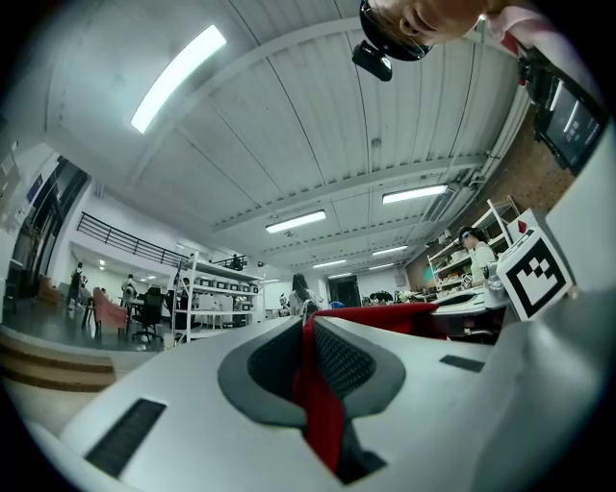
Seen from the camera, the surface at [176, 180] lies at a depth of 174 cm.
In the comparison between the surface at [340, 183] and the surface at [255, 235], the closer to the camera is the surface at [340, 183].
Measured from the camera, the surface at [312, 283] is 567 cm away.
